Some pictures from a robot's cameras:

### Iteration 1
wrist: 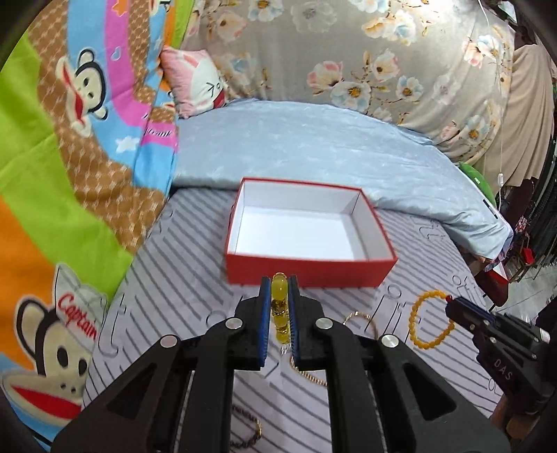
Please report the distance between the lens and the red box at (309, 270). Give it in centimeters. 26.1 cm
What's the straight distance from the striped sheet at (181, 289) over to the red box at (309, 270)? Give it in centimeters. 17.5 cm
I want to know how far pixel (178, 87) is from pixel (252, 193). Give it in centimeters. 66.8 cm
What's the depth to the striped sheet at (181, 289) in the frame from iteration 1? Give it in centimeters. 26.4 cm

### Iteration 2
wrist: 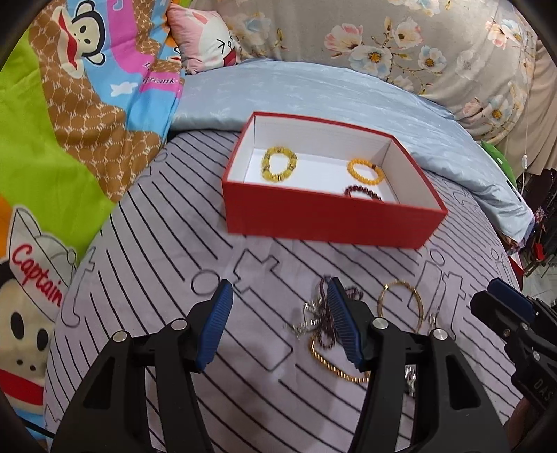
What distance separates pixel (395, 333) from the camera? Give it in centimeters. 6.6 cm
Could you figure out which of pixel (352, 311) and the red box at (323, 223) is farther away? the red box at (323, 223)
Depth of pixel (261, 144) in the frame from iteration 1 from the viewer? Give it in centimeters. 56.6 cm
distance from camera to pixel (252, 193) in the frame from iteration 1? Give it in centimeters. 39.7 cm

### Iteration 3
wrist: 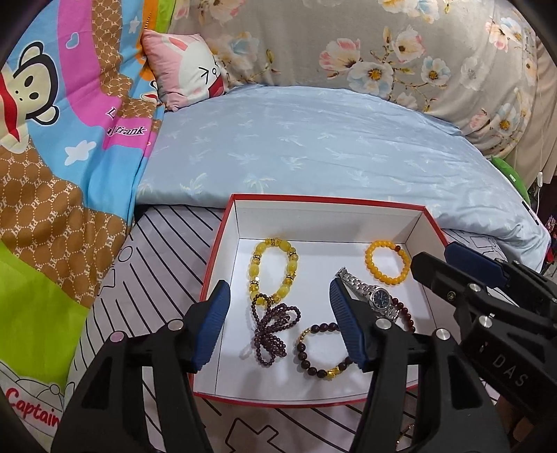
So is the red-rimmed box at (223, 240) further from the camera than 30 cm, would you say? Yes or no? no
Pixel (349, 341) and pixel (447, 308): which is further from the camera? pixel (447, 308)
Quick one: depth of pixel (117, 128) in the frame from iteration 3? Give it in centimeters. 32.0 cm
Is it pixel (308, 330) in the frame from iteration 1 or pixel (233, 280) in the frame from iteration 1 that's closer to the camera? pixel (308, 330) in the frame from iteration 1
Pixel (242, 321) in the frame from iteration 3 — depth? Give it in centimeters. 18.0 cm
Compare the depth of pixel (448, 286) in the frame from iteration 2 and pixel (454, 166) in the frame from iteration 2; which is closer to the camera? pixel (448, 286) in the frame from iteration 2
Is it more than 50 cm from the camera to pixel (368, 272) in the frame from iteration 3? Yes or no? no
